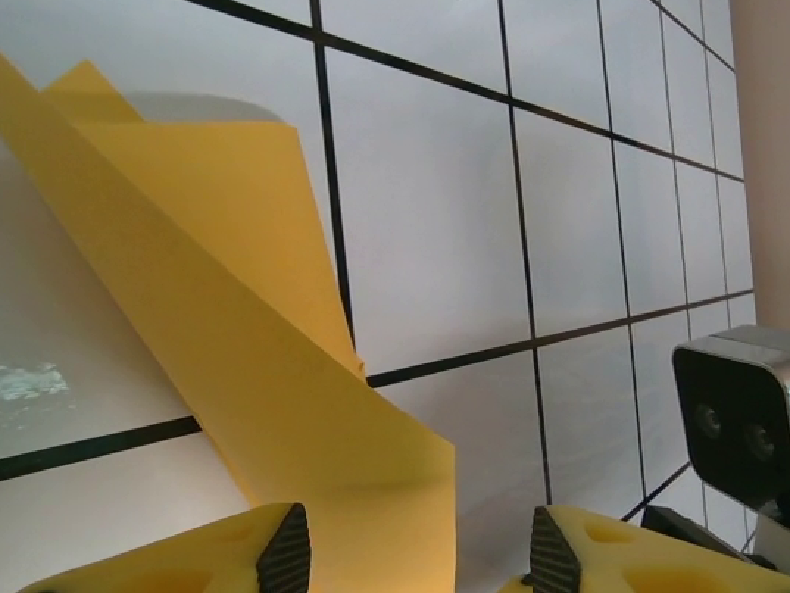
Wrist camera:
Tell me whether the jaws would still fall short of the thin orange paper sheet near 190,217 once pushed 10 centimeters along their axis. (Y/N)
N
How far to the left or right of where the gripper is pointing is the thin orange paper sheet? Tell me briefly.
For the thin orange paper sheet: 4.9 centimeters left.
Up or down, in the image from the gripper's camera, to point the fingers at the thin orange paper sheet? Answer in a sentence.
That's a move up.
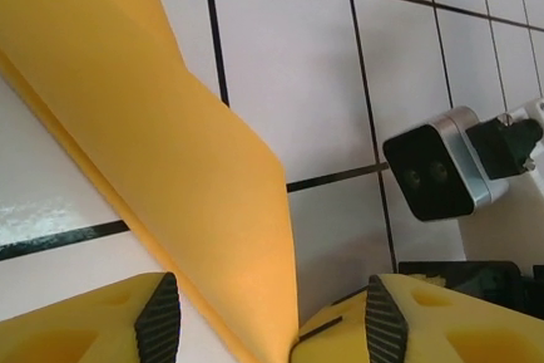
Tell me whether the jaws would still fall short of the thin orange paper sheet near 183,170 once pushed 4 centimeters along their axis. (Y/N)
Y
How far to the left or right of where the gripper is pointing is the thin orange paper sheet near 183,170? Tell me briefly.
For the thin orange paper sheet near 183,170: 2.8 centimeters left.
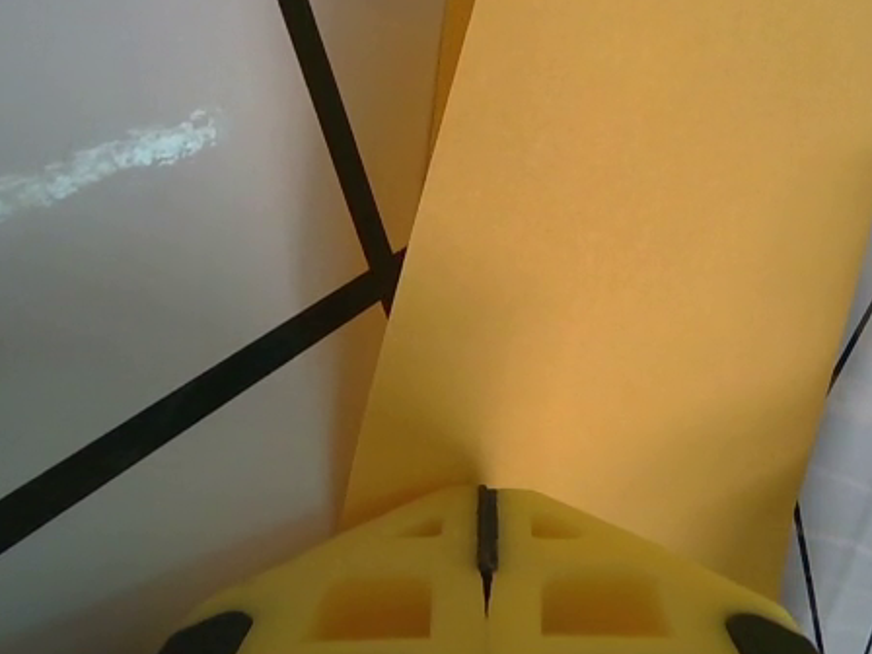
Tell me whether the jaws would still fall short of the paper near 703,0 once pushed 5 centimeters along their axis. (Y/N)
N
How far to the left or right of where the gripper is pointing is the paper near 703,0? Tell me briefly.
For the paper near 703,0: 2.6 centimeters right.
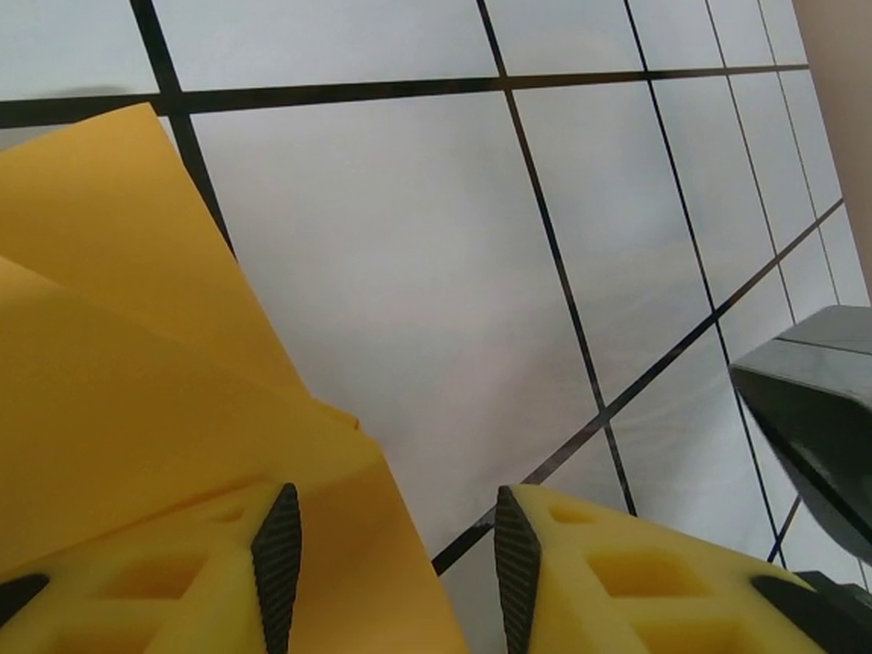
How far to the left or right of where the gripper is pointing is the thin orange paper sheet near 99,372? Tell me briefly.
For the thin orange paper sheet near 99,372: 4.1 centimeters left.
